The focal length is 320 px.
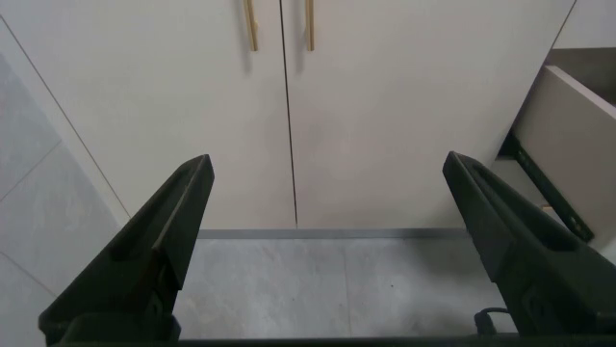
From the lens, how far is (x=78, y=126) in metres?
0.564

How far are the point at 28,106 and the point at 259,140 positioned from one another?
388mm

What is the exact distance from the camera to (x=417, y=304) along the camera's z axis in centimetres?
75.5

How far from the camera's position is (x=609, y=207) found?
415 millimetres

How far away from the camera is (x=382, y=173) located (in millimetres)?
663

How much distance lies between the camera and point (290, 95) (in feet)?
1.746

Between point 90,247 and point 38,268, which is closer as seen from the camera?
point 38,268

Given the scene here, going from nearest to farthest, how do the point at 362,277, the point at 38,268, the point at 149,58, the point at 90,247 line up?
the point at 149,58, the point at 38,268, the point at 90,247, the point at 362,277

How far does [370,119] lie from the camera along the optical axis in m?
0.566

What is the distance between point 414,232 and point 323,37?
62.6 cm

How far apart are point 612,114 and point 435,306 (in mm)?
530

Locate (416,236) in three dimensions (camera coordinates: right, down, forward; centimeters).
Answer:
(31.0, 16.7, 89.4)

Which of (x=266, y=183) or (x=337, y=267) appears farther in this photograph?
(x=337, y=267)

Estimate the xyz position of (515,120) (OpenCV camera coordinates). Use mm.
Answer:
(401, -111, 599)

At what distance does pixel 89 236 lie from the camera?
0.666m

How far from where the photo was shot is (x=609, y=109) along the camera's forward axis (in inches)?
16.33

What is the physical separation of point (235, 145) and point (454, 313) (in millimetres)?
635
